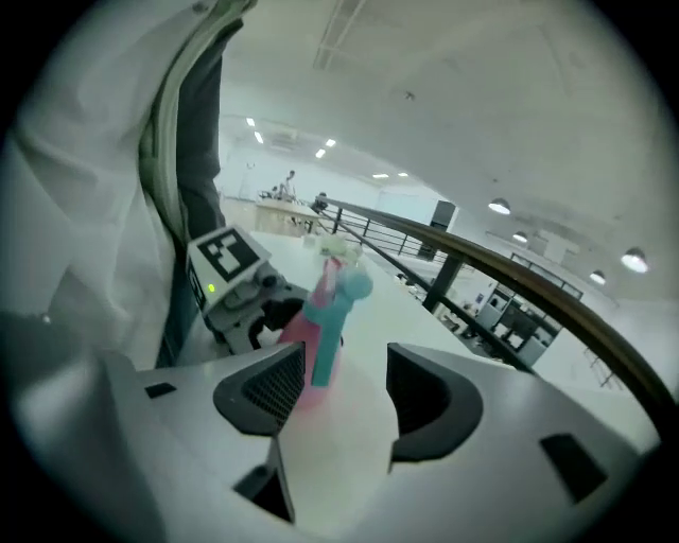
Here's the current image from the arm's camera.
Operator: What depth would a depth sensor at the camera report for the teal trigger? Report lengths in cm.
Robot: 10.2 centimetres
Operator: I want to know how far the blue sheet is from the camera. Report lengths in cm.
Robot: not in the image
